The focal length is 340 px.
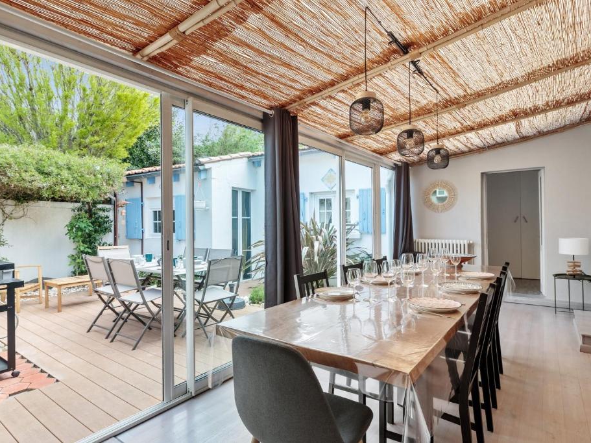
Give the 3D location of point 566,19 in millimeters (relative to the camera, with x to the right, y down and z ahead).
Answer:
(2026, -1506, 2505)

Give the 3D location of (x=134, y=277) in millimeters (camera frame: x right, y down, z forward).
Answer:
(-1618, 562, 3433)

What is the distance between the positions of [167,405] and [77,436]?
52 centimetres

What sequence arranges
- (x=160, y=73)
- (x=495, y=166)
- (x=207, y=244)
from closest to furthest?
(x=160, y=73)
(x=207, y=244)
(x=495, y=166)

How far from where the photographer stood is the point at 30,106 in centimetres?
523

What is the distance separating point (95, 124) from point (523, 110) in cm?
688

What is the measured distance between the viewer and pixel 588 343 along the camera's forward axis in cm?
334

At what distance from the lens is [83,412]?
2329 mm

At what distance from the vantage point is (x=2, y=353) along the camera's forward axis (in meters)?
3.18

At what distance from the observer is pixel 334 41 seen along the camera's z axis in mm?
2366

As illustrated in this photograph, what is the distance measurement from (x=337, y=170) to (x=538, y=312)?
365 centimetres

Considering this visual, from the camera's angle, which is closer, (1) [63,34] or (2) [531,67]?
(1) [63,34]

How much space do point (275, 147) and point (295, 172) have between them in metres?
0.33

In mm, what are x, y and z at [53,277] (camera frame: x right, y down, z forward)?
(-3859, 902, 5461)

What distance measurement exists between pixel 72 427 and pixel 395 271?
7.82ft

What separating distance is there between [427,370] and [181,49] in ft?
7.22

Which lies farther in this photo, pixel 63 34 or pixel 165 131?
pixel 165 131

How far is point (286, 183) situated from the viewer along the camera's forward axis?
121 inches

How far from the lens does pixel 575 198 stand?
17.0 ft

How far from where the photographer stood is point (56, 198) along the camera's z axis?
5.50 metres

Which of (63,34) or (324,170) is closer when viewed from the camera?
(63,34)

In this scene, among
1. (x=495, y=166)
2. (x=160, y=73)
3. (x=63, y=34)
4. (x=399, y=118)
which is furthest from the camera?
(x=495, y=166)

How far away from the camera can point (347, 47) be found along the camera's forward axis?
2468mm
